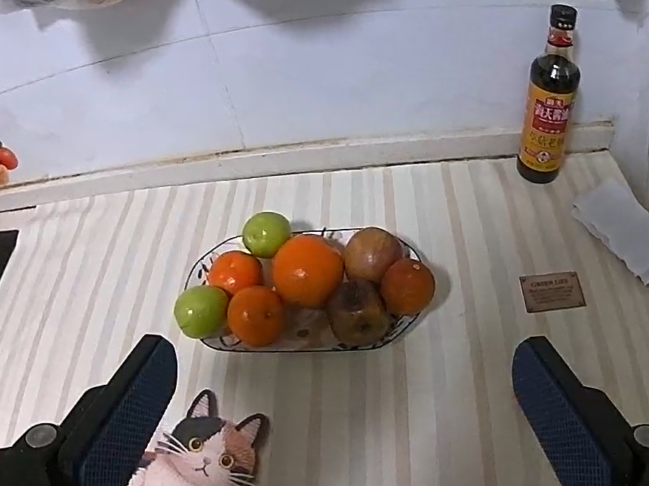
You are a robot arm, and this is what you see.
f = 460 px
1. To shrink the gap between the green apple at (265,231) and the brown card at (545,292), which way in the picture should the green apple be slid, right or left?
right
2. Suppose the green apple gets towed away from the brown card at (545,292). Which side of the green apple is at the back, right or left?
right
